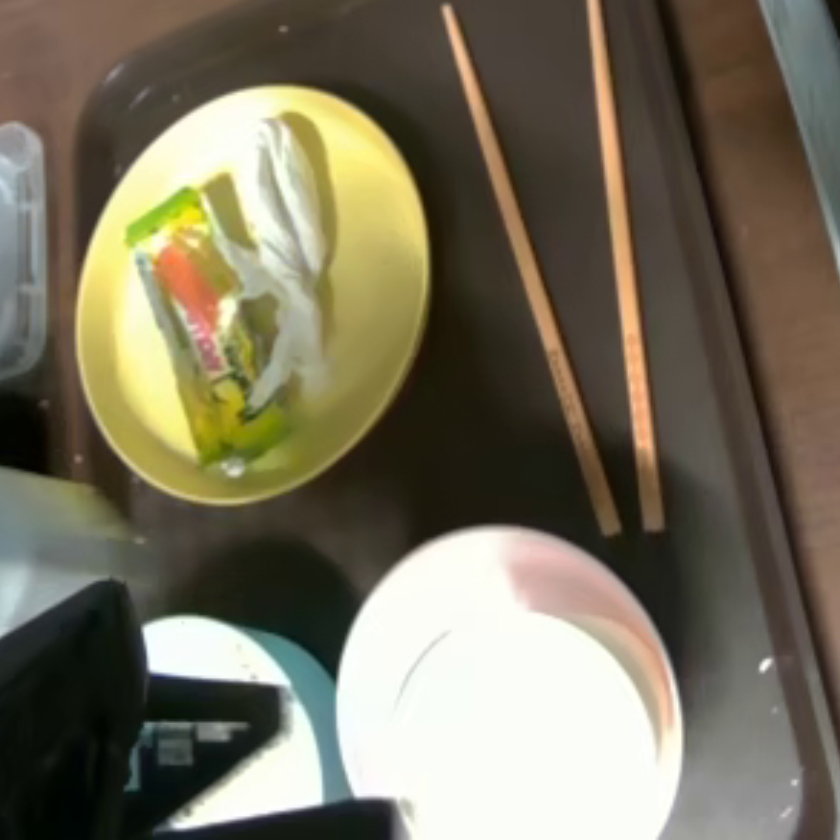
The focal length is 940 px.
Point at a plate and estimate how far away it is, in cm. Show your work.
Position in the image: (378, 280)
Edges: (253, 90), (253, 499)
Span in the image = 499 - 90 = 409 px
Real span ~ 18.2 cm
Distance from the camera = focal length * real span / span in the image = 940 * 18.2 / 409 = 41.8 cm
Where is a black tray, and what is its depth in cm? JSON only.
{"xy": [458, 464], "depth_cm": 37.2}
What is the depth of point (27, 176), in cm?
49.1
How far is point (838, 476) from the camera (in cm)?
32.0
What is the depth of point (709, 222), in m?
0.348
